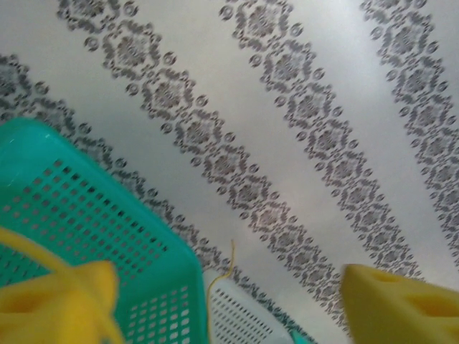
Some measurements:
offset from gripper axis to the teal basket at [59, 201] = 17 centimeters to the left, then 8 centimeters down.
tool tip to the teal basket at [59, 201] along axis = 18 centimeters.
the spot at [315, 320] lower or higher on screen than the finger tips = Lower.
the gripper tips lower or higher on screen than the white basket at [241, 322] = Higher.
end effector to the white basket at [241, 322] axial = 23 centimeters.
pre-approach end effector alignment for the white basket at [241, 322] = 2 centimeters to the right, then 34 centimeters down.
